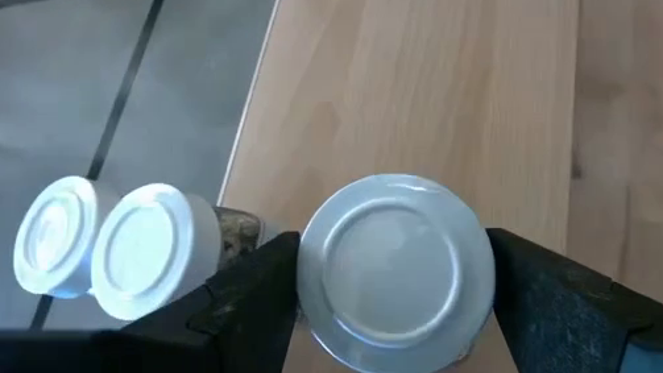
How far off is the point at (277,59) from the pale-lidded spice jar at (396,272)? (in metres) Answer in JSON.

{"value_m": 0.238}

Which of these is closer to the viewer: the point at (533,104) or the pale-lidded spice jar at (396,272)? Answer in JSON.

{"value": "pale-lidded spice jar at (396,272)"}

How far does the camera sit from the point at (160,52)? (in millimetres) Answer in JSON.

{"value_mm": 1842}

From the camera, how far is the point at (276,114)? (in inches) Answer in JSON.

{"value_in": 11.1}

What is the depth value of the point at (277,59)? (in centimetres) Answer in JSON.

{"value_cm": 29.9}

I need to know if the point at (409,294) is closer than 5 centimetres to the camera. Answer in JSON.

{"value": false}

